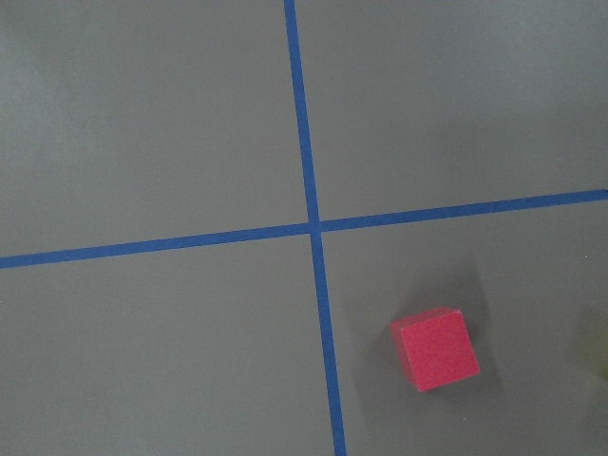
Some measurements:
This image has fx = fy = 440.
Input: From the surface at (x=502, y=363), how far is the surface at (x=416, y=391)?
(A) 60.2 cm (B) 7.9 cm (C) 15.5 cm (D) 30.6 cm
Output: (B)
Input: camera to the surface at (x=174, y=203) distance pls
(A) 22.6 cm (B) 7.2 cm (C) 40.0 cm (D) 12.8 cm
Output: (C)
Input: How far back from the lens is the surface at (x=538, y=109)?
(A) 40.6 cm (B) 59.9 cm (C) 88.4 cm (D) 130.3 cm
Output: (A)
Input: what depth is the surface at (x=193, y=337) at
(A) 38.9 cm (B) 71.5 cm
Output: (A)
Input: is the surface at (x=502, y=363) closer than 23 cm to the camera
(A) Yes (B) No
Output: (B)
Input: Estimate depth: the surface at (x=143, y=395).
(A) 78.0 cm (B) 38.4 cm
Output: (B)
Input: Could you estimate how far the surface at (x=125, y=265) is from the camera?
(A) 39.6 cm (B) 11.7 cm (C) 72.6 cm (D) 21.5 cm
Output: (A)
